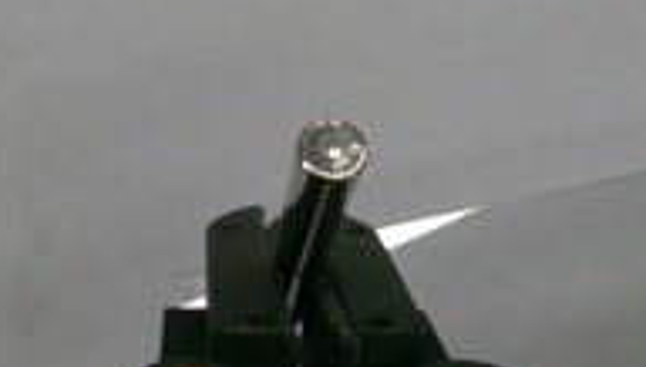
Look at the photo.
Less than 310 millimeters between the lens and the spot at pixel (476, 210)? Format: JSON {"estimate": true}
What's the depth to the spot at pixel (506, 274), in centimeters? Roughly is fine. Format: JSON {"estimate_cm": 20}
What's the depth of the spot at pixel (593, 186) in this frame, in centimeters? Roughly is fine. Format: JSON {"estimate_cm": 21}
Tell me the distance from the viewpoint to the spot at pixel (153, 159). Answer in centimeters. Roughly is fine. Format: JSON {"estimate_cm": 21}
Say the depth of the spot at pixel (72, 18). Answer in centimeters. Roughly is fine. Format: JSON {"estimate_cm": 23}
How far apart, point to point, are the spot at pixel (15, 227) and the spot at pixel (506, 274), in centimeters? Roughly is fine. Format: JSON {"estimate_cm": 13}
